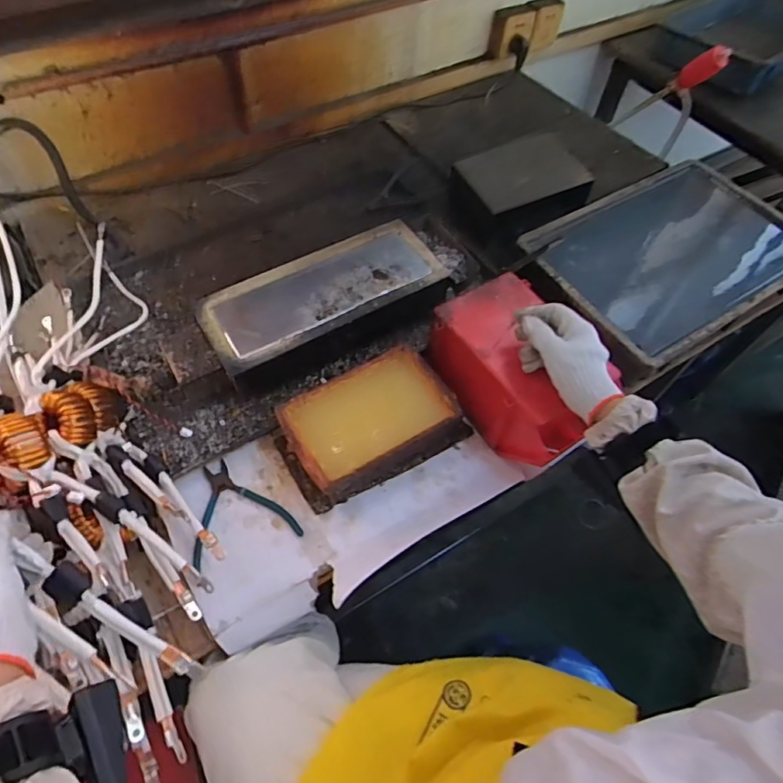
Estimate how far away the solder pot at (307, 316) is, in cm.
74.0
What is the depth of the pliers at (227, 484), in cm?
62.0
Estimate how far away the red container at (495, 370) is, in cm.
65.7
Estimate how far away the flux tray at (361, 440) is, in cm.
65.4
